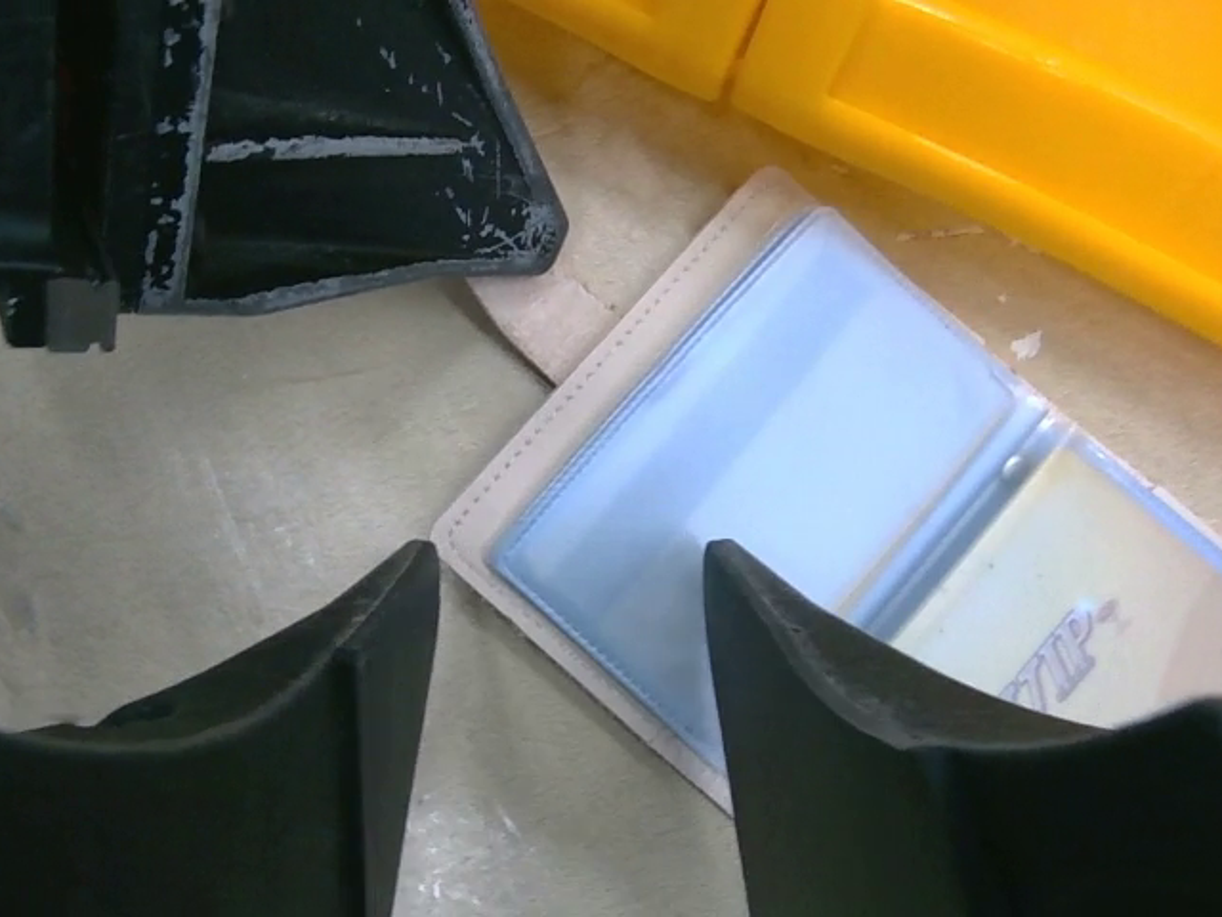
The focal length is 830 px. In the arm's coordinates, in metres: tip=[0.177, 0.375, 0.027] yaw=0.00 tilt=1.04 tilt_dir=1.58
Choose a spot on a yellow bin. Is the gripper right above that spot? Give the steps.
Yellow bin: at (1138, 128)
Spot straight below the gripper: (573, 560)
Offset right in the image ≈ 0.091 m
Offset up in the image ≈ 0.066 m
Image right, in the arm's axes = (cos(yaw), sin(yaw)) = (cos(0.00), sin(0.00)) = (1.000, 0.000)
Image up, in the arm's axes = (-sin(yaw), cos(yaw)) = (0.000, 1.000)
Move = offset right × image right + offset up × image up = 0.091 × (1.000, 0.000) + 0.066 × (0.000, 1.000) = (0.091, 0.066) m
New position = tip + move = (0.177, 0.375) + (0.091, 0.066) = (0.268, 0.441) m
Length of the move = √(0.091² + 0.066²) = 0.112 m
Lined up (within 0.02 m)? 0.112 ≥ 0.02, so no
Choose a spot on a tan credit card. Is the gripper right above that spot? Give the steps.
Tan credit card: at (1089, 619)
Spot straight below the gripper: (573, 560)
Offset right in the image ≈ 0.103 m
Offset up in the image ≈ -0.012 m
Image right, in the arm's axes = (cos(yaw), sin(yaw)) = (cos(0.00), sin(0.00)) = (1.000, 0.000)
Image up, in the arm's axes = (-sin(yaw), cos(yaw)) = (0.000, 1.000)
Move = offset right × image right + offset up × image up = 0.103 × (1.000, 0.000) + (-0.012) × (0.000, 1.000) = (0.103, -0.012) m
New position = tip + move = (0.177, 0.375) + (0.103, -0.012) = (0.280, 0.363) m
Length of the move = √(0.103² + (-0.012)²) = 0.104 m
Lined up (within 0.02 m)? 0.104 ≥ 0.02, so no
